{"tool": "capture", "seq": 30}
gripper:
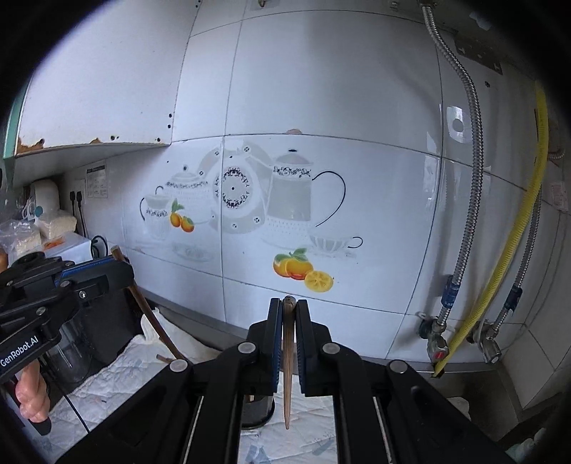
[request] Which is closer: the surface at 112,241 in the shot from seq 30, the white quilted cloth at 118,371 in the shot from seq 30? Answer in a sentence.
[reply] The white quilted cloth at 118,371 in the shot from seq 30 is the nearer one.
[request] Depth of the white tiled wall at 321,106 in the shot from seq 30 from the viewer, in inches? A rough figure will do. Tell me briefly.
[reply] Roughly 10 in from the viewpoint.
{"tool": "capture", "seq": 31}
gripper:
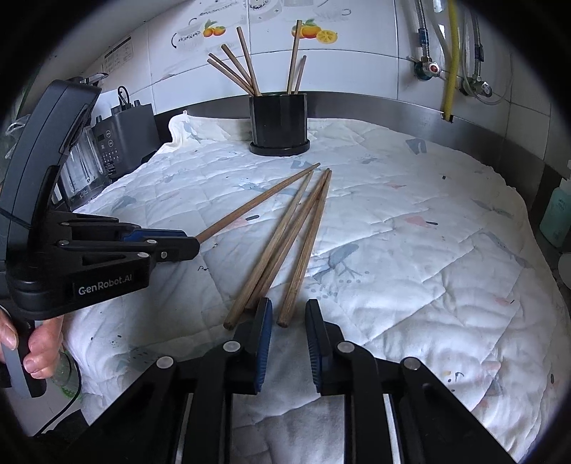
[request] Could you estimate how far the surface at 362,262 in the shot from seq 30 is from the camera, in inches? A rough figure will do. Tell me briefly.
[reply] Roughly 12 in from the viewpoint.
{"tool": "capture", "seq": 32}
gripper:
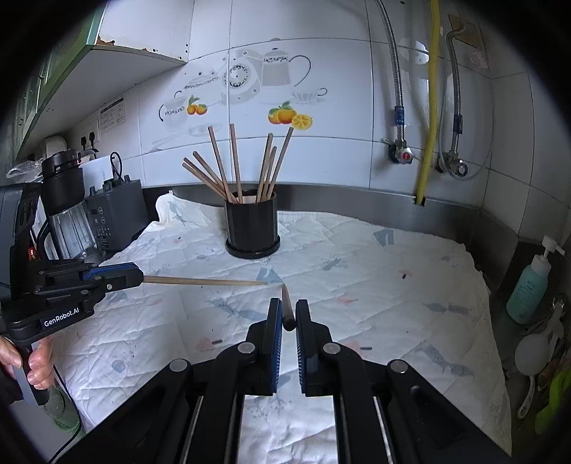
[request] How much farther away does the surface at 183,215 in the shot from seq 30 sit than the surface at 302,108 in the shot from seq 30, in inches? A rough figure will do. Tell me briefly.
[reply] 4 in behind.
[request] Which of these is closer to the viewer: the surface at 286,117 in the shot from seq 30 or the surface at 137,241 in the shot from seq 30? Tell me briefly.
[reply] The surface at 286,117 in the shot from seq 30.
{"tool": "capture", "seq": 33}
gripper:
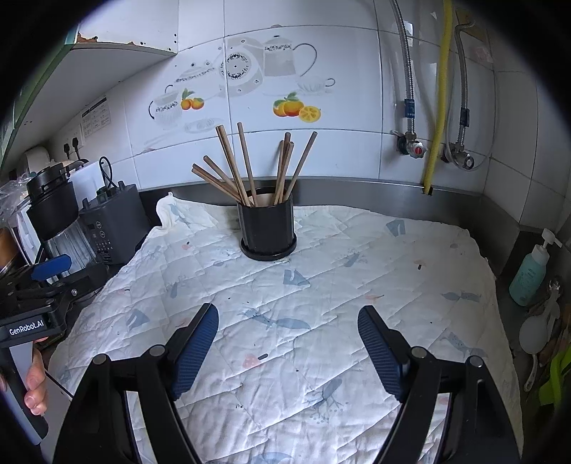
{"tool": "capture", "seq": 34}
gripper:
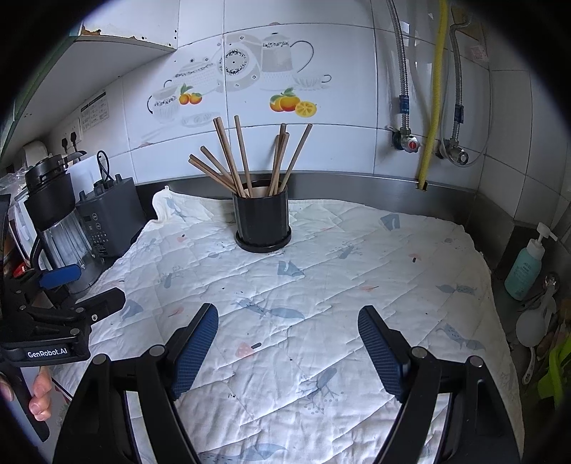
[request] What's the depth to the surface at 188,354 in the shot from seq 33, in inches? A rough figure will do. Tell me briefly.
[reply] 3 in, roughly.
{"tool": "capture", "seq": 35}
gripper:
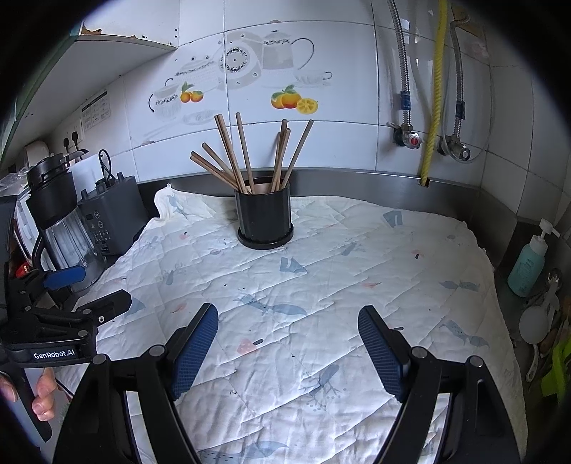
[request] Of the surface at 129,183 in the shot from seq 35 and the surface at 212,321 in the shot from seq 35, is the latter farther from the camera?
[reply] no
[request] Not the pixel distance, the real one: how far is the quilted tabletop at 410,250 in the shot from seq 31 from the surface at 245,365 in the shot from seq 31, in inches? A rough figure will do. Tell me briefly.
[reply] Roughly 6 in in a straight line.
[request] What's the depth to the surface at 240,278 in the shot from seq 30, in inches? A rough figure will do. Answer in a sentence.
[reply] I'd estimate 15 in.
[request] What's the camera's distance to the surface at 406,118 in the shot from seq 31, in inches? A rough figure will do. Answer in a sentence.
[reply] I'd estimate 14 in.
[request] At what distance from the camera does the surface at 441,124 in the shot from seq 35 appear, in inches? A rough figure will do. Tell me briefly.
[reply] Somewhere near 13 in.
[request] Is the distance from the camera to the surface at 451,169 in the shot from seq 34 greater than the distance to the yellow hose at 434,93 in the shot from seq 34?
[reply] yes
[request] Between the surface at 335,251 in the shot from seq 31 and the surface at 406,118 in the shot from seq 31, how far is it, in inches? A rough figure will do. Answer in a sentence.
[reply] The distance is about 16 in.
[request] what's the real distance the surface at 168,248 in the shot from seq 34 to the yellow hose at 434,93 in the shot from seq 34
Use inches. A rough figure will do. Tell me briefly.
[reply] Estimated: 26 in.
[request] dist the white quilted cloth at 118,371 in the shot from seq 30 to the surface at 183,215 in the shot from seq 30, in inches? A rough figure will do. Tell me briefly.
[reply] Approximately 16 in.
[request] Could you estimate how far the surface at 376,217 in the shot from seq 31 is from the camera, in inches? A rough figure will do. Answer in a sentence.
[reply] It's roughly 8 in from the lens.
